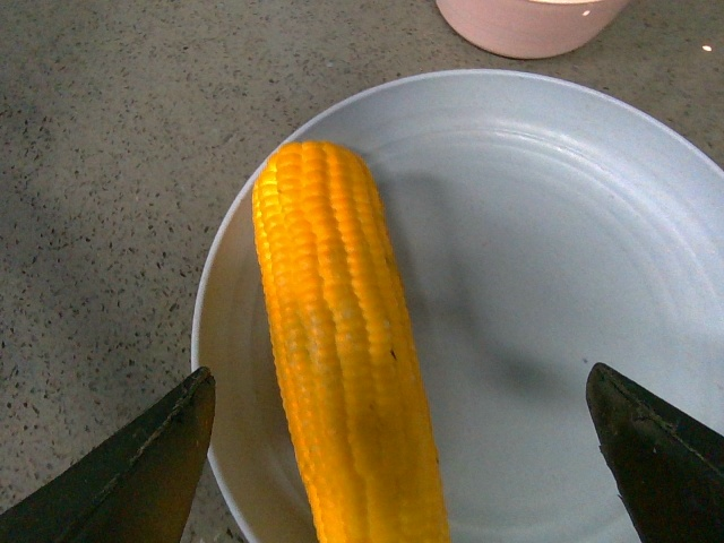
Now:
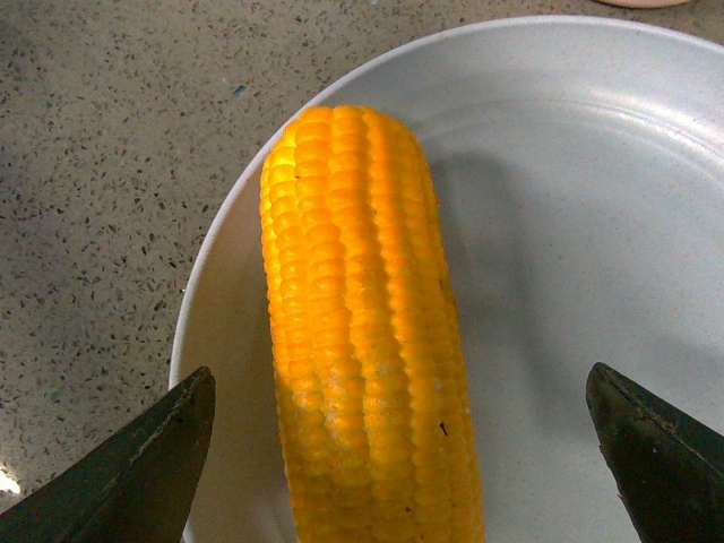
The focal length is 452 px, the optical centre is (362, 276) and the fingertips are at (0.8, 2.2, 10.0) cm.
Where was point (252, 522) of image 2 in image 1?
[263, 464]
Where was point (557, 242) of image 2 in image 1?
[480, 234]
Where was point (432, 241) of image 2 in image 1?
[379, 231]
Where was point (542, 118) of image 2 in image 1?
[463, 143]
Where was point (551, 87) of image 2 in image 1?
[466, 120]
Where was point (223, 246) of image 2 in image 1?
[225, 251]
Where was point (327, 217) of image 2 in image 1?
[302, 216]
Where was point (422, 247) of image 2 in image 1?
[372, 235]
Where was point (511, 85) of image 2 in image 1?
[437, 120]
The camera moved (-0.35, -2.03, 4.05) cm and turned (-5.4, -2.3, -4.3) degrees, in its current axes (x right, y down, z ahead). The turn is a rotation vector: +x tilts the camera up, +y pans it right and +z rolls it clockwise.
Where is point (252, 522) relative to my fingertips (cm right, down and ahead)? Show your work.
In image 1: (263, 464)
Lens distortion: small
Without the rotation = (263, 464) rotated by (5.4, 2.3, 4.3) degrees = (273, 408)
Disparity in y = 408 − 522 = -114 px
Pixels from centre = 408 − 276 = 132 px
Depth = (focal length × move down − pixels from centre × move ahead) ÷ disparity = (452 × (-2.03) − 132 × 4.05) ÷ (-114) = (-917.56 − 534.6) ÷ (-114) = -1452.16 ÷ (-114) = 12.7 cm
Right of the camera = (x − centre x) × depth ÷ focal length = (252 − 362) × 12.7 ÷ 452 = -3.1 cm
Down from the camera = (y − centre y) × depth ÷ focal length = (522 − 276) × 12.7 ÷ 452 = 6.9 cm
Offset = (right, down, depth) − fingertips = (-3.1, 6.9, 12.7) − (0.8, 2.2, 10.0) = (-3.9, 4.7, 2.7) cm
Between the fingers? no
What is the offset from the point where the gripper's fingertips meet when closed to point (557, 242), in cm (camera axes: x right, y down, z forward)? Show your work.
In image 1: (480, 234)
Lens distortion: small
Without the rotation = (480, 234) rotated by (5.4, 2.3, 4.3) degrees = (506, 200)
Disparity in x = 506 − 557 = -51 px
Pixels from centre = 506 − 362 = 144 px
Depth = (focal length × move right − pixels from centre × move ahead) ÷ disparity = (452 × (-0.35) − 144 × 4.05) ÷ (-51) = (-158.2 − 583.2) ÷ (-51) = -741.4 ÷ (-51) = 14.5 cm
Right of the camera = (x − centre x) × depth ÷ focal length = (557 − 362) × 14.5 ÷ 452 = 6.3 cm
Down from the camera = (y − centre y) × depth ÷ focal length = (242 − 276) × 14.5 ÷ 452 = -1.1 cm
Offset = (right, down, depth) − fingertips = (6.3, -1.1, 14.5) − (0.8, 2.2, 10.0) = (5.5, -3.3, 4.5) cm
Between the fingers? no
